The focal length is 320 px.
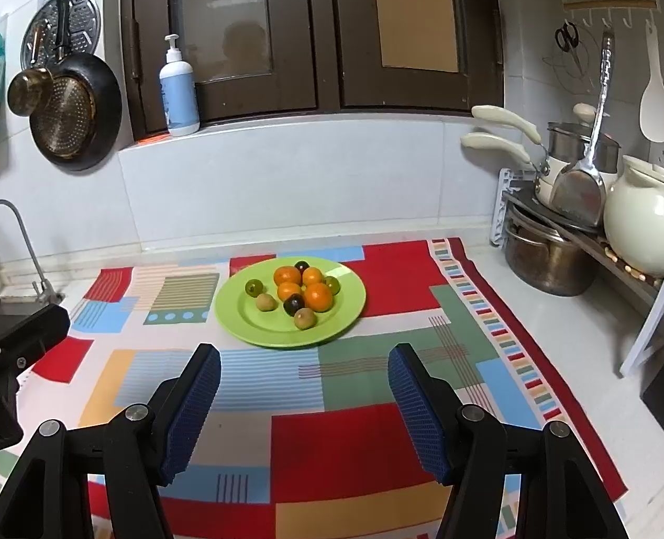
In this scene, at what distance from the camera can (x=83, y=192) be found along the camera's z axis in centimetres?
47.6

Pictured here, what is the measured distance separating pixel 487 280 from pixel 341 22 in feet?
1.708

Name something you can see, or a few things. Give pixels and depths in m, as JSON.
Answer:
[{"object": "fruits", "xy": [295, 288], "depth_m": 0.460}, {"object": "patchwork mat", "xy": [342, 446], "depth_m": 0.275}]

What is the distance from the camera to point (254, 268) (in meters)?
0.530

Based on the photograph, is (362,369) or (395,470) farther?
(362,369)

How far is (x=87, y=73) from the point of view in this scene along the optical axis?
0.335 metres

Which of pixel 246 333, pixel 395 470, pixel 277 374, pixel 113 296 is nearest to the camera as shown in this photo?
pixel 395 470

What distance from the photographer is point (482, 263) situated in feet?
1.831

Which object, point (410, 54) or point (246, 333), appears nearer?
point (246, 333)

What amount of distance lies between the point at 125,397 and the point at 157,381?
0.048m

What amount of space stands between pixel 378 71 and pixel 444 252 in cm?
35.7

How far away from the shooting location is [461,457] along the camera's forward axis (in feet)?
0.216

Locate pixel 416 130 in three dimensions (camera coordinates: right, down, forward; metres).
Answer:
(0.150, -0.239, 0.508)

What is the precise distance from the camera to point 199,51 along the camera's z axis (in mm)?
455

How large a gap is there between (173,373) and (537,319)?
0.514 meters

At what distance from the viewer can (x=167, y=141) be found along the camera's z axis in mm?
463

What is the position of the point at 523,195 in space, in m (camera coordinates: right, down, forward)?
(0.351, -0.130, 0.503)

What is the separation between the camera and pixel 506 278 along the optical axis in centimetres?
51.5
